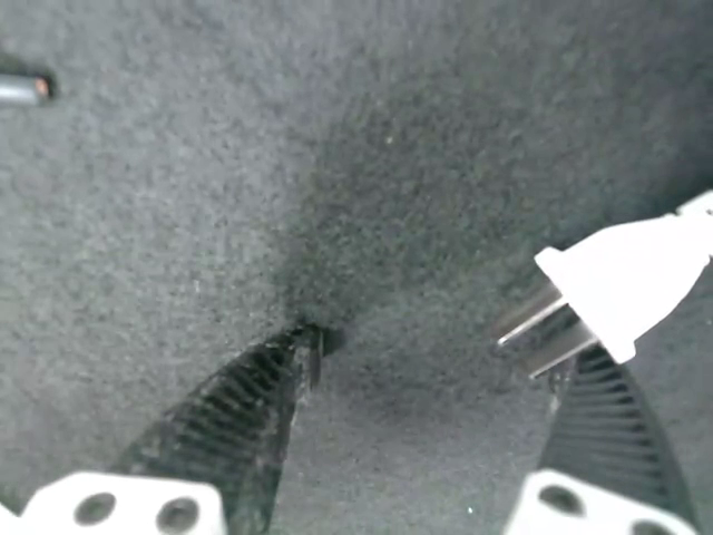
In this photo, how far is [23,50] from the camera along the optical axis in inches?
3.15

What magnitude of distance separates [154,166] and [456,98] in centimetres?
5.3

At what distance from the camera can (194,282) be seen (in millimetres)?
105

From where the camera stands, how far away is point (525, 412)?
0.122 meters

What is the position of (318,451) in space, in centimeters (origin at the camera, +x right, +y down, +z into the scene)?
(-0.8, 5.0, 13.4)

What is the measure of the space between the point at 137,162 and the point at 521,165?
0.067 metres

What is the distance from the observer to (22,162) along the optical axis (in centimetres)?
9.1

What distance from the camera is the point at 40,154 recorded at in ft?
0.296

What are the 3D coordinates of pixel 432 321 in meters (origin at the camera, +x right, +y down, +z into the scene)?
(0.018, 0.013, 0.108)

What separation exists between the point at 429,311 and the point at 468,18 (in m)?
0.056

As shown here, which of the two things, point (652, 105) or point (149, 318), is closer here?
point (652, 105)

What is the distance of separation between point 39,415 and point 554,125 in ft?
0.457

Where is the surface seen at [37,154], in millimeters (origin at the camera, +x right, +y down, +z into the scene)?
(-56, -19, 90)

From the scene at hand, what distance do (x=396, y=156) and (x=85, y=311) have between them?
0.076 meters

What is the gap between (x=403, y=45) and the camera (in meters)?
0.077

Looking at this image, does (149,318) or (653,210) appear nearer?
(653,210)

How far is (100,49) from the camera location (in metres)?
0.079

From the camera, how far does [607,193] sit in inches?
3.51

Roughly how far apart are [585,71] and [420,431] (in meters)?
0.090

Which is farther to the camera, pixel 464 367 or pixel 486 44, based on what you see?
pixel 464 367

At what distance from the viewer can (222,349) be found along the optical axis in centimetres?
11.6
